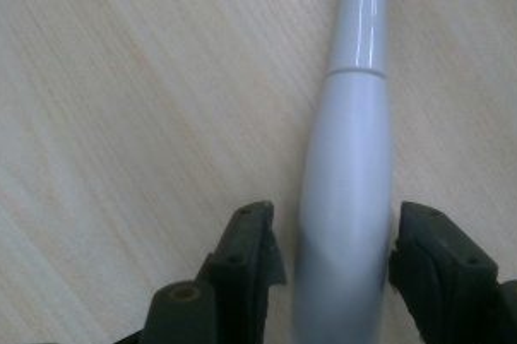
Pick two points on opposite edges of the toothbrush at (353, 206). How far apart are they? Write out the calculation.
Actual size: about 2.1 cm
Endpoints: (302, 202), (389, 210)
Apparent size = sqrt((389 - 302)^2 + (210 - 202)^2) = 87 px
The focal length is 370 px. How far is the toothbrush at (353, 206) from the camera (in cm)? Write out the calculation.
Depth = focal length * actual size / apparent size = 370 * 2.1 / 87 = 8.9 cm
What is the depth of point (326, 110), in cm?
9.1
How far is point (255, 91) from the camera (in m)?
0.112
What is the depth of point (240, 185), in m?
0.114
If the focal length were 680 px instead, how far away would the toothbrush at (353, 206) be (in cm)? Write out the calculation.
Depth = focal length * actual size / apparent size = 680 * 2.1 / 87 = 16.4 cm
